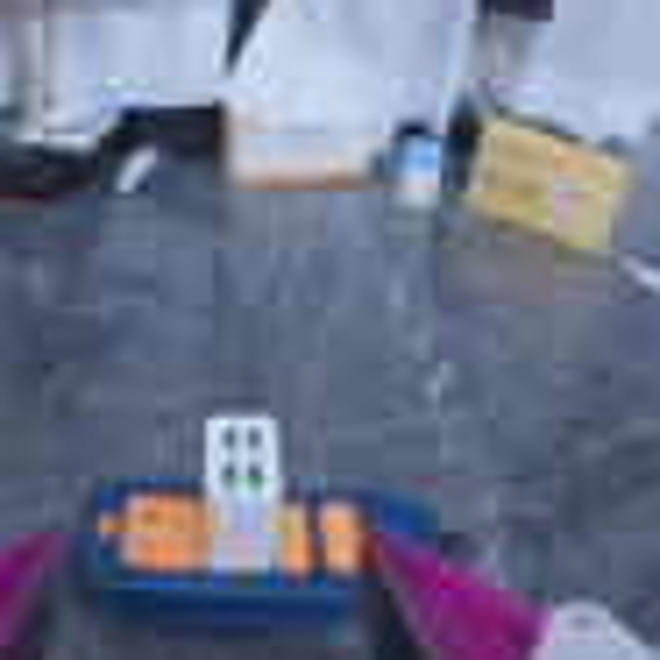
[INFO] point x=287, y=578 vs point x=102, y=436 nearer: point x=287, y=578
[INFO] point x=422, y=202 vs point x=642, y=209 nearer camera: point x=422, y=202
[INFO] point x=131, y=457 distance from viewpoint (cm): 33.3
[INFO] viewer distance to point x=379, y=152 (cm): 76.3
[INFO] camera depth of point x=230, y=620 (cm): 25.4
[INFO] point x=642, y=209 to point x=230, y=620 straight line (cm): 83.6
